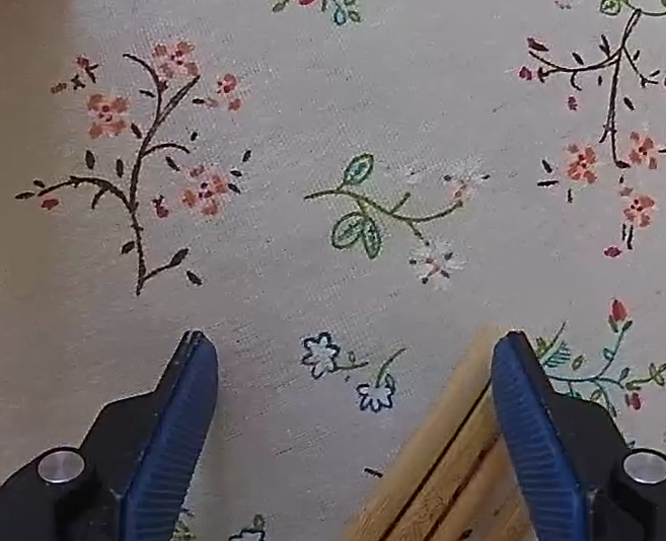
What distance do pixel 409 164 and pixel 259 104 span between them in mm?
37

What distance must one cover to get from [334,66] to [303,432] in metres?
0.083

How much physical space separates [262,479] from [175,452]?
0.145 feet

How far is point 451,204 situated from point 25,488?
107mm

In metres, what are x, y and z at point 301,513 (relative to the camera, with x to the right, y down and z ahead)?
(-0.007, 0.055, 0.134)

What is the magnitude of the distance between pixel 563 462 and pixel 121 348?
93 millimetres

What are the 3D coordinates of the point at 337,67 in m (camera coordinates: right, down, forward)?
(0.001, -0.047, 0.140)

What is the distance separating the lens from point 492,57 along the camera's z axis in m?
0.145

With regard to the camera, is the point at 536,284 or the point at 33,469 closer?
the point at 33,469

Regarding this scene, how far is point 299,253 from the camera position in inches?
5.38

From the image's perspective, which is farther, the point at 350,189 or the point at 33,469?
the point at 350,189

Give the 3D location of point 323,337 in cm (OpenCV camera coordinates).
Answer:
(-0.2, 1.5, 13.6)

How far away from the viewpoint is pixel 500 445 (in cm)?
13.7

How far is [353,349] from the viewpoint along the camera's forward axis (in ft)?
0.450

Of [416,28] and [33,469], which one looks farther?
[416,28]

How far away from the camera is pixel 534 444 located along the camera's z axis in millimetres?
94

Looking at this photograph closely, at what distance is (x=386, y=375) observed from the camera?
5.42 inches

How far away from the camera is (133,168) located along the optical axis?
5.24 inches

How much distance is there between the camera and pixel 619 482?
75 millimetres

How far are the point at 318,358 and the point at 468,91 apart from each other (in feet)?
0.235

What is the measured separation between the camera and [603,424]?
9.1 cm
